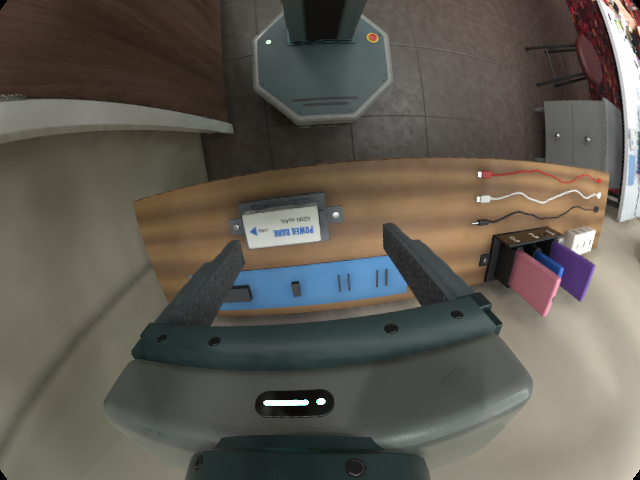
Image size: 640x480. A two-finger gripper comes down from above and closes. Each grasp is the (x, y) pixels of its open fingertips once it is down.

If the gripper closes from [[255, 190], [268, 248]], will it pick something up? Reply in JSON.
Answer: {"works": true}

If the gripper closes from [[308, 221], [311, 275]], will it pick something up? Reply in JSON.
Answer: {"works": false, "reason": "finger_hits_object"}

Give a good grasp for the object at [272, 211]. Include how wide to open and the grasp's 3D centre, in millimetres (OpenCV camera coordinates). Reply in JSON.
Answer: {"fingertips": [[292, 185], [293, 245]], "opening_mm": 84, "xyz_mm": [-36, -31, 317]}

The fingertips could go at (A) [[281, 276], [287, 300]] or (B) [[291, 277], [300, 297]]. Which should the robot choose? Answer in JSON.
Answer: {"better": "B", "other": "misses"}

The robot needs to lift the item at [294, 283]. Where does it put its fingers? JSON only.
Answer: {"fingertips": [[284, 290], [307, 285]]}

